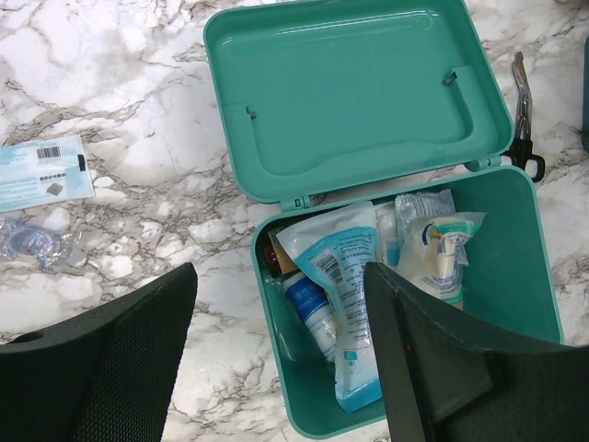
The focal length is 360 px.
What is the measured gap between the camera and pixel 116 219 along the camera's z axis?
342 millimetres

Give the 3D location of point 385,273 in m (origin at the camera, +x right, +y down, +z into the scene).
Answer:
(0.030, 0.017, 0.126)

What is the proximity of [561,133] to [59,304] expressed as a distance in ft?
1.850

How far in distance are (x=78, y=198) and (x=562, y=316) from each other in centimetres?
53.4

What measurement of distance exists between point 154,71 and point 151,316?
1.042 feet

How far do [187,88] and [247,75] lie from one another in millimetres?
95

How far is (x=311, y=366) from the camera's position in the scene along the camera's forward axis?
13.60 inches

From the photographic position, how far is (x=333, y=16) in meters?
0.299

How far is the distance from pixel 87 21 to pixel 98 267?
233 mm

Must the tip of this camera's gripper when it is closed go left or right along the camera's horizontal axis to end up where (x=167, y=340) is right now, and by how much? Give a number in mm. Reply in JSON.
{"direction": "left", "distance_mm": 34}

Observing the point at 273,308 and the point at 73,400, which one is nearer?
the point at 73,400

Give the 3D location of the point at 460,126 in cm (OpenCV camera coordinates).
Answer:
(13.4, -8.1, 29.4)

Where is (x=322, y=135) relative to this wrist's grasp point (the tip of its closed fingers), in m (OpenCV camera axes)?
(0.027, -0.089, 0.134)

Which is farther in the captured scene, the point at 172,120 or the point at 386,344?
the point at 172,120

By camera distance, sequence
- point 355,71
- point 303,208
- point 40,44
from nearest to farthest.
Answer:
point 303,208 < point 355,71 < point 40,44

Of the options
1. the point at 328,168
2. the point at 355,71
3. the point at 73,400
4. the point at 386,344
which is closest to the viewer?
the point at 73,400

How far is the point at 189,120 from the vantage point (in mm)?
352

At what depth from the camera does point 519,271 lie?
0.295 metres

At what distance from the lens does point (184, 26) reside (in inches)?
13.83

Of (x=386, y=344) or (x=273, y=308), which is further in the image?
(x=273, y=308)

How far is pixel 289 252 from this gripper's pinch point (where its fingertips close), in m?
0.152

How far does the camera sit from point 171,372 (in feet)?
0.383

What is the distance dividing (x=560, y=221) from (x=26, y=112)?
570mm

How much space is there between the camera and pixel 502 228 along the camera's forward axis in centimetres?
30.3

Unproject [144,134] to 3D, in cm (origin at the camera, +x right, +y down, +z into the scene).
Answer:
(-14.7, -8.8, 34.6)

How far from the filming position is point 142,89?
346 millimetres

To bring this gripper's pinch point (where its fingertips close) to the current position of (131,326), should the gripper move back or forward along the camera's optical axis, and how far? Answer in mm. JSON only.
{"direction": "back", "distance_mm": 61}
